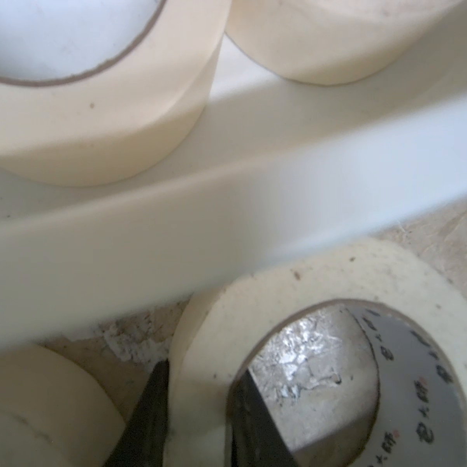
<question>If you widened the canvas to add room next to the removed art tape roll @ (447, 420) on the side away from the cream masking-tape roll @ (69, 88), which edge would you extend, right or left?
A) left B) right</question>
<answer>B)</answer>
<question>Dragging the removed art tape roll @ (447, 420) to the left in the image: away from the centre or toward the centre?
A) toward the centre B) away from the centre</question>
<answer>A)</answer>
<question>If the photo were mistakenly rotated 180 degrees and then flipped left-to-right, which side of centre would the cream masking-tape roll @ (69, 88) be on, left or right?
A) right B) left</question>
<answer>B)</answer>
